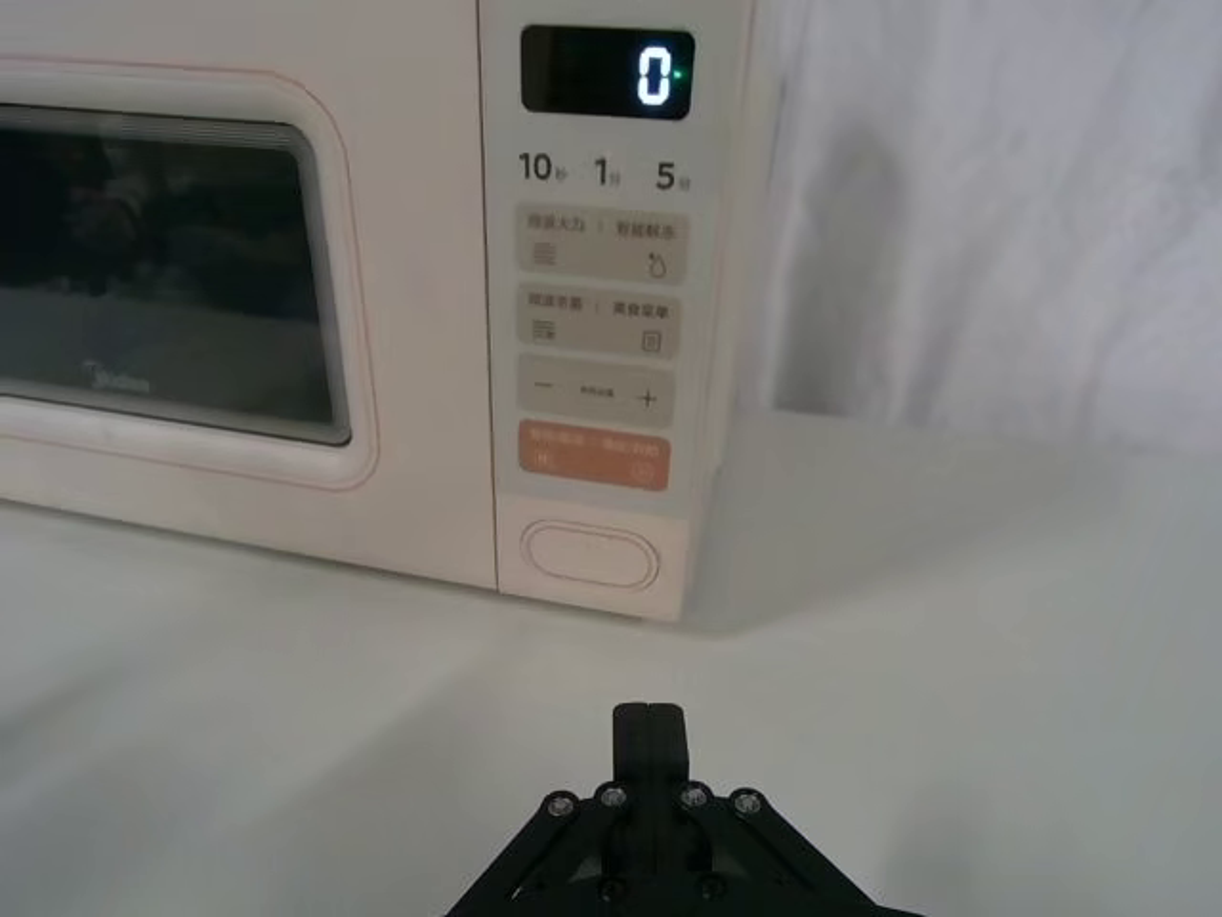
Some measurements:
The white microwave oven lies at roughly 26.7 centimetres from the camera.
